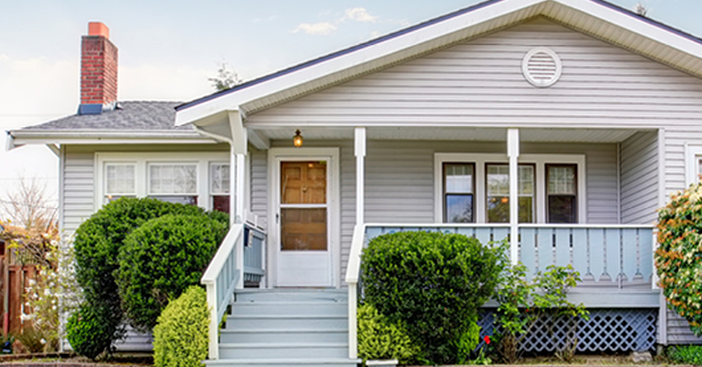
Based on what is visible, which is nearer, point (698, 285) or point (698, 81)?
point (698, 285)

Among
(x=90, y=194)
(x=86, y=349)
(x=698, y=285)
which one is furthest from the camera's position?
(x=90, y=194)

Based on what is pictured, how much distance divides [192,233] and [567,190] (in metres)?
6.12

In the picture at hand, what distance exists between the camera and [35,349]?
13.1 meters

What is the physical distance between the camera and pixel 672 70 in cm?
1161

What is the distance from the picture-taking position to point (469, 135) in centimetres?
1241

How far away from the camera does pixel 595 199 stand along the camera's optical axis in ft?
43.7

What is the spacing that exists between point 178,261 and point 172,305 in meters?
0.66

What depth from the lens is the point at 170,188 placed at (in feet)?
44.8

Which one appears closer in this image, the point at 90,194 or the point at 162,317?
the point at 162,317

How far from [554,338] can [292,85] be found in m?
4.85

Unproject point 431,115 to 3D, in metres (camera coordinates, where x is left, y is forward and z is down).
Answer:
(-1.11, 11.57, -0.93)

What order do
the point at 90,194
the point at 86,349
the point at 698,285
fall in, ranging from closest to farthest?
the point at 698,285
the point at 86,349
the point at 90,194

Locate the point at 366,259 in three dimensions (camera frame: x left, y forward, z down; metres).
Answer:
(-0.19, 10.01, 0.90)

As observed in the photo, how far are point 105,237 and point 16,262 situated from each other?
4.32 meters

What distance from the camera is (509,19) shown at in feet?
37.8

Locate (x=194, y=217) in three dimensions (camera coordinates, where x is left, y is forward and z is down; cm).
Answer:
(207, 1144, 46)

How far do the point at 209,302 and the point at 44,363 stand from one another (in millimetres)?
2565

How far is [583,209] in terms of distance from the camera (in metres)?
13.2

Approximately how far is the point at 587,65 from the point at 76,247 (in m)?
7.36

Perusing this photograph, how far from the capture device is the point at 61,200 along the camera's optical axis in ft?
44.6

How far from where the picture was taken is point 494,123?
11.5 meters

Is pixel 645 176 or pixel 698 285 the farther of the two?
pixel 645 176
